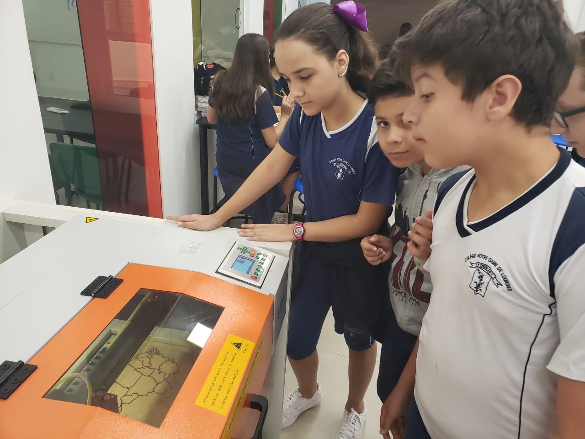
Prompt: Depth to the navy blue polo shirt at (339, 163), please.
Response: 1.44 metres, roughly.

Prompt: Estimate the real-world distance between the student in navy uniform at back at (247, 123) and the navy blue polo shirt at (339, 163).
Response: ~1.40 metres

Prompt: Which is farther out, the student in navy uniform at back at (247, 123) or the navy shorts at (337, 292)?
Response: My answer is the student in navy uniform at back.

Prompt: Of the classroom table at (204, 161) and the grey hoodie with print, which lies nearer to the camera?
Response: I'd say the grey hoodie with print.

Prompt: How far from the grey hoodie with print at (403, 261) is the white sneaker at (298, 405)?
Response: Just about 0.92 metres.

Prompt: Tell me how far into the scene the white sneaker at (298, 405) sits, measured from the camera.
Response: The camera is 1.98 metres from the white sneaker at (298, 405).

